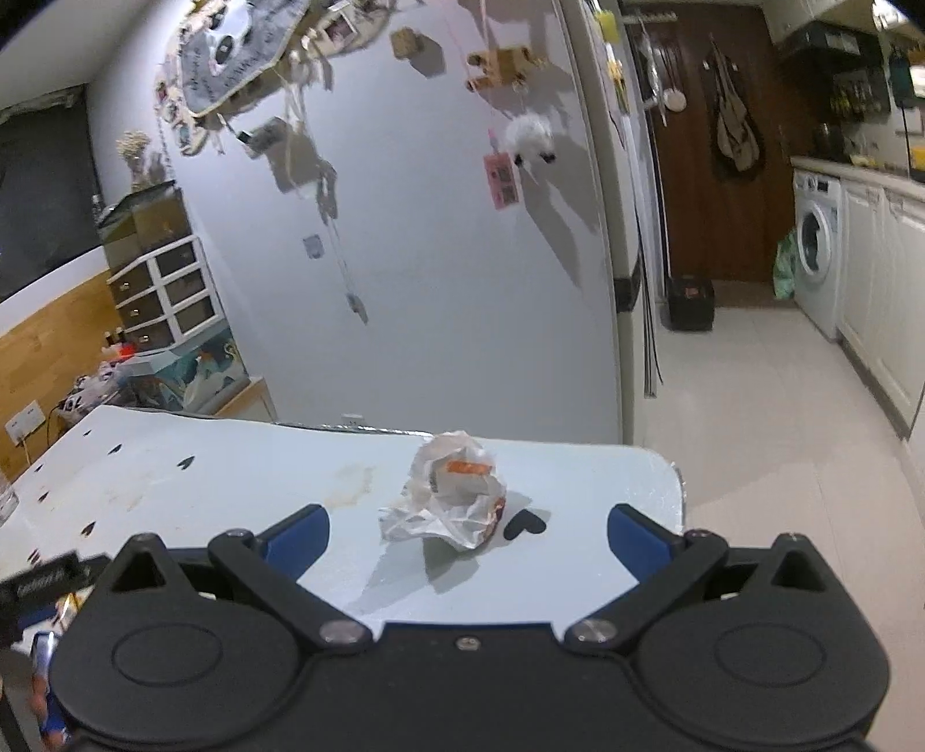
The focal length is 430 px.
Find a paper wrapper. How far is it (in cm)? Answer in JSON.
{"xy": [451, 497], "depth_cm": 26.9}
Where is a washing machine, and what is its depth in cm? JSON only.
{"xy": [817, 283], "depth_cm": 171.7}
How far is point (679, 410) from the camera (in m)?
1.543
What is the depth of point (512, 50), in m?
0.561
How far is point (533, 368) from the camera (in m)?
0.935
